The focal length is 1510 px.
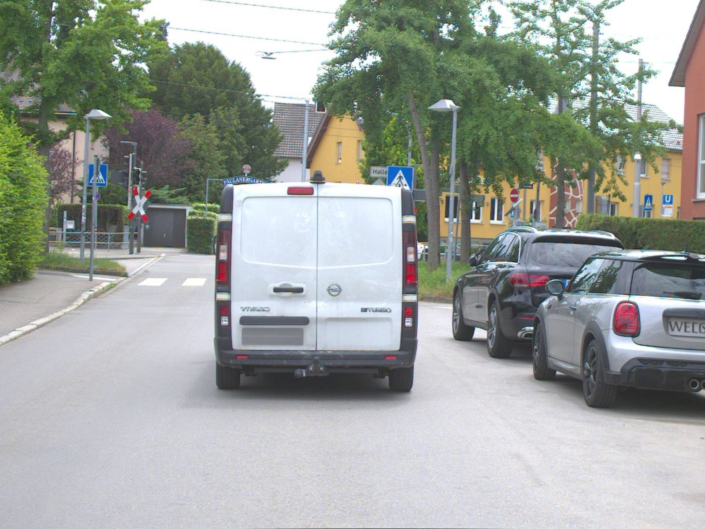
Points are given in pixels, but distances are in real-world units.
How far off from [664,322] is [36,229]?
20.0 m

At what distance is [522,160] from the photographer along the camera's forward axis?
49841mm

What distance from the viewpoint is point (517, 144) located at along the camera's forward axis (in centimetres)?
4176

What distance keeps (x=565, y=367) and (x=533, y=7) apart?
3676 centimetres

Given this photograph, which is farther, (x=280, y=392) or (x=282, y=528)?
(x=280, y=392)

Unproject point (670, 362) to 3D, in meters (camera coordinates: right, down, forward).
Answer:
(2.75, 0.84, 12.99)

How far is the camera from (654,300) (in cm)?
1317

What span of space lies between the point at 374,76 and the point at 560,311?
19.4 m

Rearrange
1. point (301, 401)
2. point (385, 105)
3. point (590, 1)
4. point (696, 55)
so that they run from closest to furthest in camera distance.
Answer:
point (301, 401) < point (385, 105) < point (696, 55) < point (590, 1)

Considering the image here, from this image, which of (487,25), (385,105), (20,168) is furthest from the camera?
(487,25)

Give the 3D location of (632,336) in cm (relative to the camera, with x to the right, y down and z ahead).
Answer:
(241, 62, 1297)

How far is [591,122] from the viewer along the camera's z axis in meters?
51.2

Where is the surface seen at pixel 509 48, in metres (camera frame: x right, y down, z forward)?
(4.37, -5.99, 42.07)

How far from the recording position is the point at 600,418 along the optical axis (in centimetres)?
1274

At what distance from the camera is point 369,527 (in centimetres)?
781

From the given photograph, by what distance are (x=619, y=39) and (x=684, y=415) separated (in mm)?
39010

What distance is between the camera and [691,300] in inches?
518

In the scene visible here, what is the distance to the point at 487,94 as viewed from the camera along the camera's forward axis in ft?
116

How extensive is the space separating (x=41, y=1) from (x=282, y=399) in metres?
32.4

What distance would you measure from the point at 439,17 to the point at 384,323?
23.0 m

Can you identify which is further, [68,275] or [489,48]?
[489,48]

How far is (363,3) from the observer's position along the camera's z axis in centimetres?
3497
